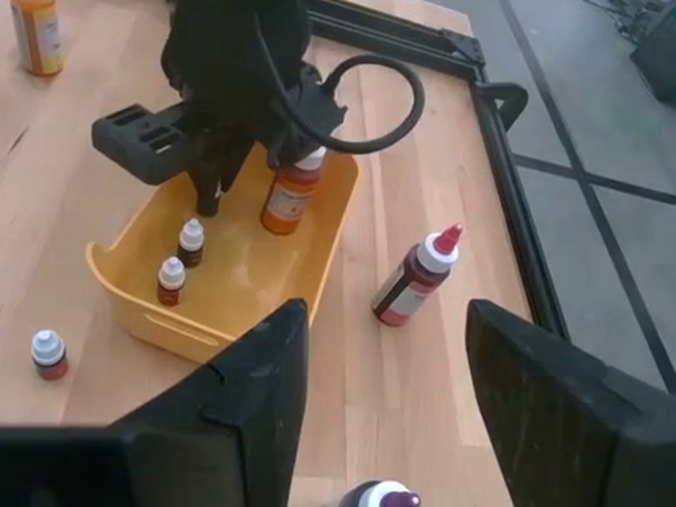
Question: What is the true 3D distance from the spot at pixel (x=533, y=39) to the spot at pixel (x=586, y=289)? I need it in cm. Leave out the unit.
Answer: 184.6

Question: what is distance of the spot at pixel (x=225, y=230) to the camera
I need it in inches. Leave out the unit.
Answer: 16.9

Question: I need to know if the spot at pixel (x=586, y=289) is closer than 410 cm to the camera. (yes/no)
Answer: Yes

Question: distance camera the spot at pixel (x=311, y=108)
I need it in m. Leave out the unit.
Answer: 0.326

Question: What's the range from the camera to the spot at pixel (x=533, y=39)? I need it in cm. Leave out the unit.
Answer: 299.7

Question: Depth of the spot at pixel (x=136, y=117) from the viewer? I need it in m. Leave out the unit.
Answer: 0.314

